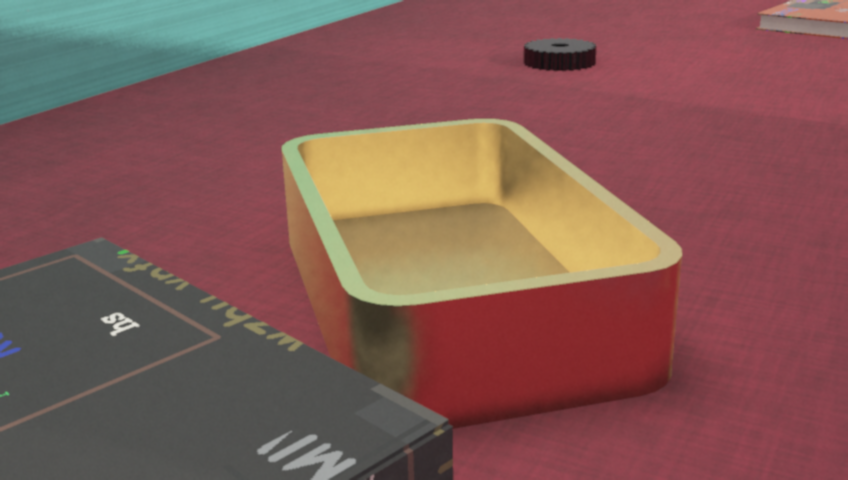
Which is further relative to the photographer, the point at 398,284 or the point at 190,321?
the point at 398,284

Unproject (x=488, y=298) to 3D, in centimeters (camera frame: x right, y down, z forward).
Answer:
(1.3, 1.2, 19.1)

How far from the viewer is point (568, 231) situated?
0.261 metres

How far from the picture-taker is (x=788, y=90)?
0.453 metres

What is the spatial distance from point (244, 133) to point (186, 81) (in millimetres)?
109

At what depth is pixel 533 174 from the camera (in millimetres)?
282

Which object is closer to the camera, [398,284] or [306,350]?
[306,350]

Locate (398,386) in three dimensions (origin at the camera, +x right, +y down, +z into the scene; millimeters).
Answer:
(-5, 30, 195)

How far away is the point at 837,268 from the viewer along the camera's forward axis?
0.270 m

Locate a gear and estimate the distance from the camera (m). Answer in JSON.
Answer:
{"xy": [559, 54], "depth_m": 0.497}

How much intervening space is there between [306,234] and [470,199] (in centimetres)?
8.1

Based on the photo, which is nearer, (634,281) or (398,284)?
(634,281)

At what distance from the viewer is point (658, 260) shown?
204 millimetres

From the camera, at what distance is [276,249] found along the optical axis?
291 millimetres

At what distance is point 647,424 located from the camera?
0.201m

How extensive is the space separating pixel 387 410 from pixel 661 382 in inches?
2.80

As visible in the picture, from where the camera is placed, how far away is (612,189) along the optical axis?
333 mm

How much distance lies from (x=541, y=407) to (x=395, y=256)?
8.5 centimetres
